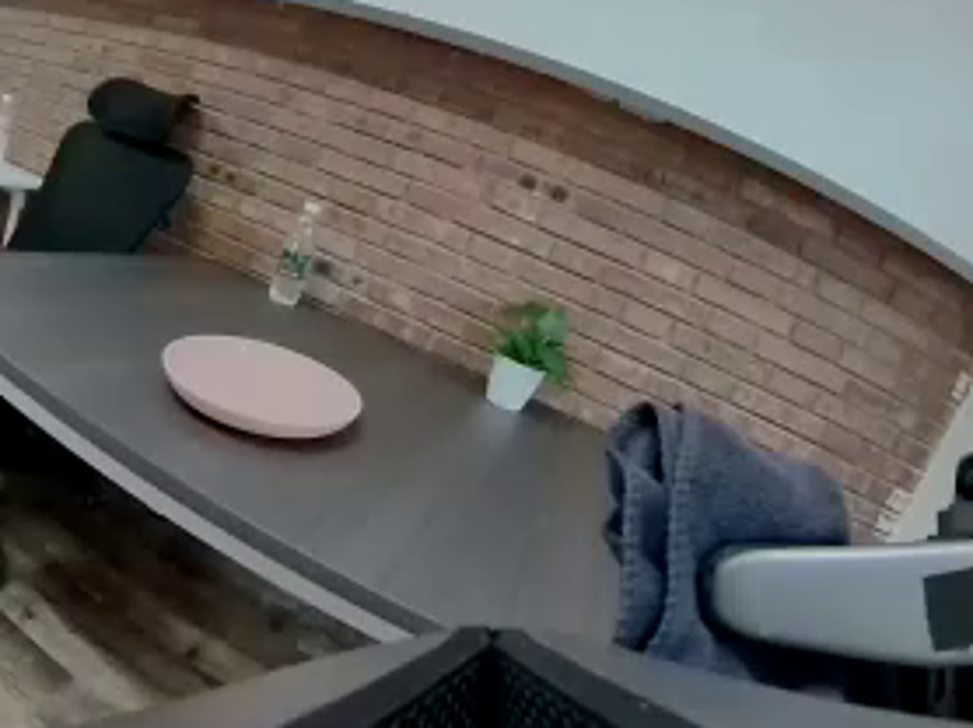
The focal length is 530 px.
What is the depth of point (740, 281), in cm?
107.5
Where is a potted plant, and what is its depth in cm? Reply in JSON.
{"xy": [530, 341], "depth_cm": 101.0}
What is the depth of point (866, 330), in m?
1.040
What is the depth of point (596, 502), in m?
0.782
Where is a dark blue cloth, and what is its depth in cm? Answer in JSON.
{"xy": [694, 484], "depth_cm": 14.6}
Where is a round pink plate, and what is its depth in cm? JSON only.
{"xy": [250, 386], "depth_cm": 66.1}
